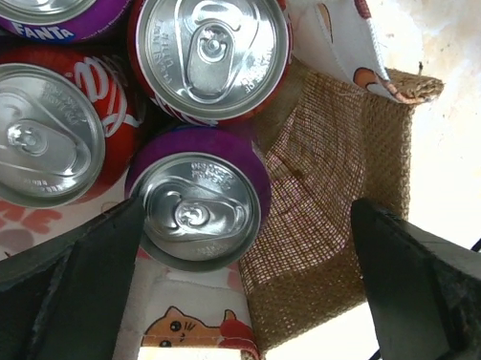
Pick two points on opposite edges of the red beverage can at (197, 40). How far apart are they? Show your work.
True size ~ 5.5 cm
Opposite edges: (128, 40), (291, 40)
Size in pixels = 291 - 128 = 163 px
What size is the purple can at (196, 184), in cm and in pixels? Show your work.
True size ~ 5.4 cm
Opposite edges: (179, 128), (222, 266)
Size in pixels = sqrt((222 - 179)**2 + (266 - 128)**2) = 145 px
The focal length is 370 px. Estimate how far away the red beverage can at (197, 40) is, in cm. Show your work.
Distance = focal length * true size / size in pixels = 370 * 5.5 / 163 = 12.5 cm
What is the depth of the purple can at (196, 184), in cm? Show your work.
Distance = focal length * true size / size in pixels = 370 * 5.4 / 145 = 13.8 cm
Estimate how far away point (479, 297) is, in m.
0.067
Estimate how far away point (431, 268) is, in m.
0.085
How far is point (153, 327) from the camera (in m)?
0.142
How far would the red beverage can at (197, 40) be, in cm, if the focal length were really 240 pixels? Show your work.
Distance = focal length * true size / size in pixels = 240 * 5.5 / 163 = 8.1 cm
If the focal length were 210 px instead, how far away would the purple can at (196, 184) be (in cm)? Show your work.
Distance = focal length * true size / size in pixels = 210 * 5.4 / 145 = 7.8 cm
